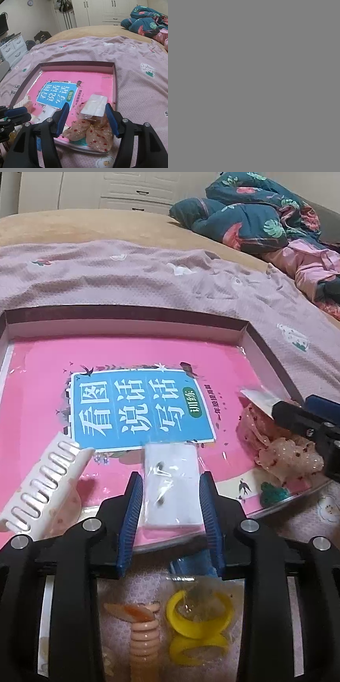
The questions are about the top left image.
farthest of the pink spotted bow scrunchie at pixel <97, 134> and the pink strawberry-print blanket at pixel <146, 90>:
The pink strawberry-print blanket
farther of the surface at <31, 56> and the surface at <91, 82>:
The surface at <31, 56>
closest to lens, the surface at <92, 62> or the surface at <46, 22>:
The surface at <92, 62>
